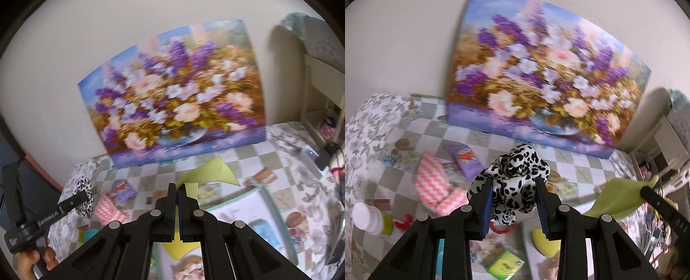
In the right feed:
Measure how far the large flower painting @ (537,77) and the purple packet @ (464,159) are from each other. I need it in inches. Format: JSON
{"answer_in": 10.3}
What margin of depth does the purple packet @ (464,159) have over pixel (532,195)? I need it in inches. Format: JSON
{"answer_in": 7.9}
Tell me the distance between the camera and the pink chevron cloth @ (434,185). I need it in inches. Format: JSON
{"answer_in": 9.6}
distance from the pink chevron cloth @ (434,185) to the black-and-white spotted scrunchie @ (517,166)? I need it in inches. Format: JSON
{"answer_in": 8.6}
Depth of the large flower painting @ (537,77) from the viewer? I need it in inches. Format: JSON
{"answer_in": 13.1}
